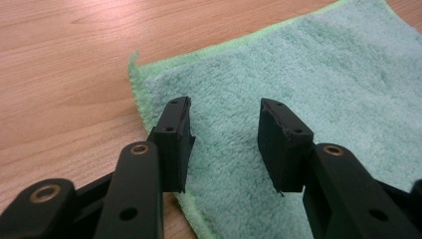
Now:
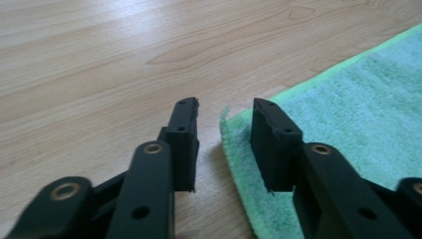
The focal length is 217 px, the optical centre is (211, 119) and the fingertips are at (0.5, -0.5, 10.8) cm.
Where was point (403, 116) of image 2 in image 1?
[332, 71]
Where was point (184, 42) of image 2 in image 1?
[116, 4]
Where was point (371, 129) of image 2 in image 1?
[299, 83]
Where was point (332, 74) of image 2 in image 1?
[267, 33]
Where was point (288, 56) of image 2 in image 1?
[225, 18]
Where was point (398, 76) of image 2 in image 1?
[330, 35]
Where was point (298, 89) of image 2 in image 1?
[229, 45]
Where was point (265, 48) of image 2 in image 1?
[202, 11]
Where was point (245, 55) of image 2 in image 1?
[180, 17]
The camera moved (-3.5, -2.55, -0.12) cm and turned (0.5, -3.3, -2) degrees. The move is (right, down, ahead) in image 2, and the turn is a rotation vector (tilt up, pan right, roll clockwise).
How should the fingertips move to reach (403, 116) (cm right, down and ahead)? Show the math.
In image 1: (332, 71)
Lens distortion: small
Without the rotation = (332, 71) rotated by (-0.5, 3.3, 2) degrees = (350, 76)
Shift in x = 350 - 403 = -53 px
Pixels from centre = 350 - 211 = 139 px
Depth = (focal length * move right - pixels from centre * move ahead) / shift = (217 * (-3.5) - 139 * (-0.12)) / (-53) = (-759.5 - (-16.68)) / (-53) = -742.82 / (-53) = 14.0 cm
Right of the camera: about 12.6 cm
Down from the camera: about -0.2 cm
From the fingertips = (right, down, depth) - fingertips = (12.6, -0.2, 14.0) - (0.5, -0.5, 10.8) = (12.1, 0.3, 3.2) cm
Is that point where the fingertips would close? no
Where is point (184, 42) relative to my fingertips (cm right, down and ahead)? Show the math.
In image 1: (116, 4)
Lens distortion: small
Without the rotation = (116, 4) rotated by (-0.5, 3.3, 2) degrees = (135, 6)
Shift in x = 135 - 184 = -49 px
Pixels from centre = 135 - 211 = -76 px
Depth = (focal length * move right - pixels from centre * move ahead) / shift = (217 * (-3.5) - (-76) * (-0.12)) / (-49) = (-759.5 - 9.12) / (-49) = -768.62 / (-49) = 15.7 cm
Right of the camera = (x - centre x) * depth / focal length = (184 - 211) * 15.7 / 217 = -2.0 cm
Down from the camera = (y - centre y) * depth / focal length = (42 - 119) * 15.7 / 217 = -5.6 cm
From the fingertips = (right, down, depth) - fingertips = (-2.0, -5.6, 15.7) - (0.5, -0.5, 10.8) = (-2.5, -5.1, 4.9) cm
Is that point where the fingertips would close? no
